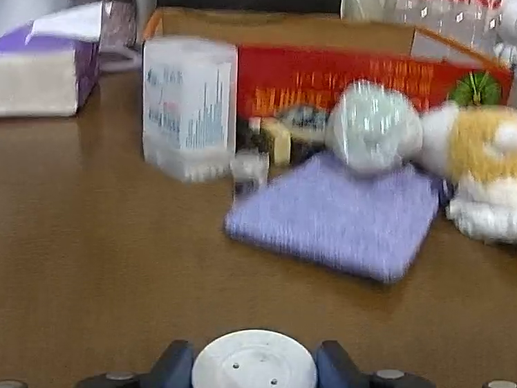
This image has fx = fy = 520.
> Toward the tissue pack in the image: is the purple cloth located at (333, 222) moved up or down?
Up.
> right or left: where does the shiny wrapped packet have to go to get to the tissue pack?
Left.
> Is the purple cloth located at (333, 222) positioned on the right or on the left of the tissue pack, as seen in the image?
Right.
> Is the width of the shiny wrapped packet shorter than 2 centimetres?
No.
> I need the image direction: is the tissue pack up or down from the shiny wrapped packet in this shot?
Up.
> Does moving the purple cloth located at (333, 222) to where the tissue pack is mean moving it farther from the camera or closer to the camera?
Farther.
